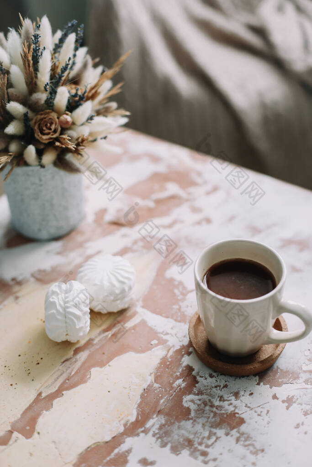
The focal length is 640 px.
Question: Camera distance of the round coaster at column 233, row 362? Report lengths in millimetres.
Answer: 637

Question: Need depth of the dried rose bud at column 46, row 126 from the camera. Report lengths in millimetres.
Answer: 708

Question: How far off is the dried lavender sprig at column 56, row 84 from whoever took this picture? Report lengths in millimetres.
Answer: 720

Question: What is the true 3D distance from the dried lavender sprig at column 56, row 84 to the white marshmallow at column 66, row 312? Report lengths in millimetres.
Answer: 257

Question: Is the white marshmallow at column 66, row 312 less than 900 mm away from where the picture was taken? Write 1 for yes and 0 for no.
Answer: 1

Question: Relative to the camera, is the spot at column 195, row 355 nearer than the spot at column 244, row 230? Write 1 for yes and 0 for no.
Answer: 1

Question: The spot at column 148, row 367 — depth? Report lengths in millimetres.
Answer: 653

